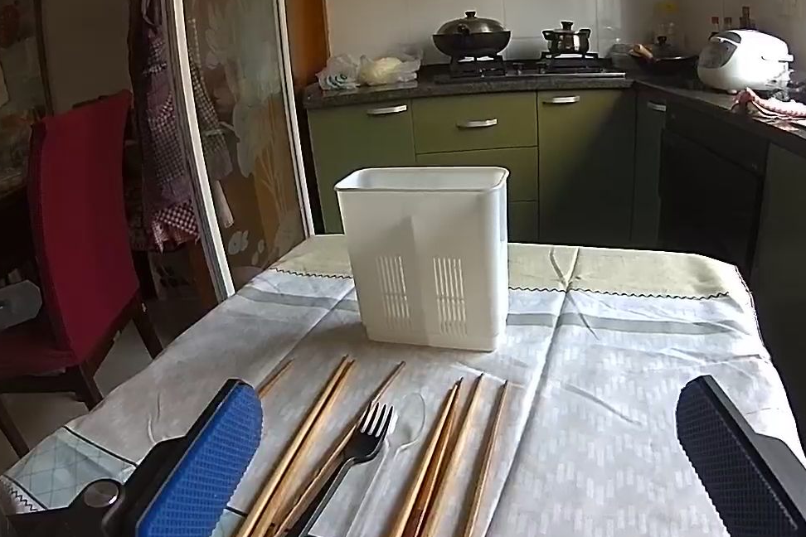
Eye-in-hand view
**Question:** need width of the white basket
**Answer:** ~14.0 cm

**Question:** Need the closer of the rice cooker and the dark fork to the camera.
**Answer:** The dark fork

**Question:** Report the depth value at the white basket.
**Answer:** ~42.1 cm

